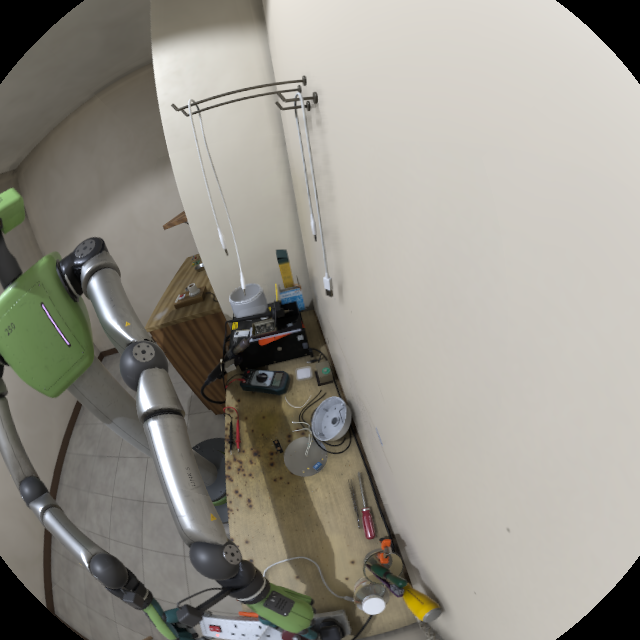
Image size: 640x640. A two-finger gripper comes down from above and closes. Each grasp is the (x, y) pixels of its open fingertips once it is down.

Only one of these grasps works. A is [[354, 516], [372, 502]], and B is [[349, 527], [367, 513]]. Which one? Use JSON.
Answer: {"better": "A", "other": "finger_hits_object"}

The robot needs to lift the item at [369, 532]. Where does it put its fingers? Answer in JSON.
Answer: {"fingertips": [[355, 514], [376, 510]]}

